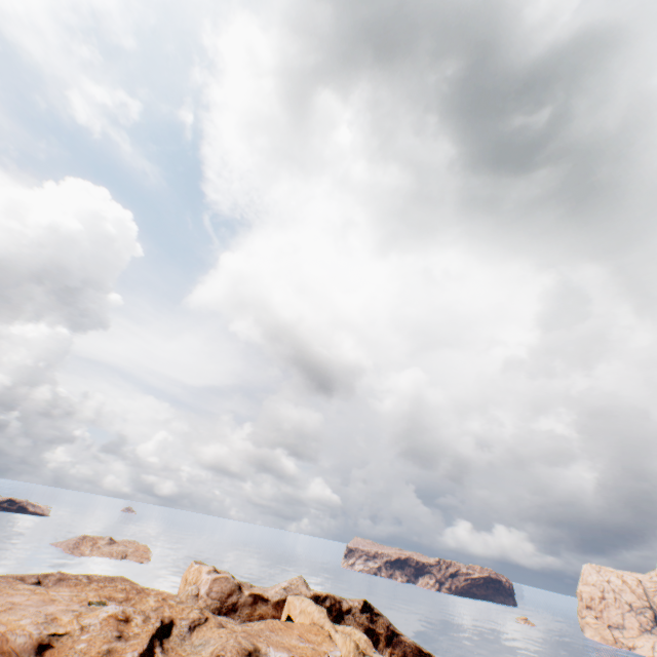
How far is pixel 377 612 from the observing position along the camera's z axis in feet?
227

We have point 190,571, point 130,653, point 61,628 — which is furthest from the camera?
point 190,571

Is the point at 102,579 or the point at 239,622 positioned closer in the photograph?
the point at 239,622

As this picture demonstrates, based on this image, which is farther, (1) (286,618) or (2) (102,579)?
(1) (286,618)

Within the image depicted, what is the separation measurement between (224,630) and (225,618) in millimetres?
14710

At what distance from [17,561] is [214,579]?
2407 inches

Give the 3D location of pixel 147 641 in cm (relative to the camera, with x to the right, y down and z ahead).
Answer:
(-1630, 2812, 2955)

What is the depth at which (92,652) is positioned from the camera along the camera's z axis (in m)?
26.3

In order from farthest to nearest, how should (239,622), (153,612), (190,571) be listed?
(190,571), (239,622), (153,612)

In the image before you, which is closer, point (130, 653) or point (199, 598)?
point (130, 653)

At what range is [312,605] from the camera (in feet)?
182

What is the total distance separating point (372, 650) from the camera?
51281 millimetres

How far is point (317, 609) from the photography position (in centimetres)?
5353

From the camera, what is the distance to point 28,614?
2959 cm

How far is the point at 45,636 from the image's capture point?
89.2 feet

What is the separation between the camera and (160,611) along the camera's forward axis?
35406 mm

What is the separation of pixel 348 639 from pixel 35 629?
40.8m

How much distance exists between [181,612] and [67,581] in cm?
2397

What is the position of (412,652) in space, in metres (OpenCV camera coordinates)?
(16.83, 65.13, 66.06)

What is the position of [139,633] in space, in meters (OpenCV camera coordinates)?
(-17.72, 28.57, 30.73)

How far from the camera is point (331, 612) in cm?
6350

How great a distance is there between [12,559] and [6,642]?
82276mm

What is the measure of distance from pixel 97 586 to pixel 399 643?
57752mm
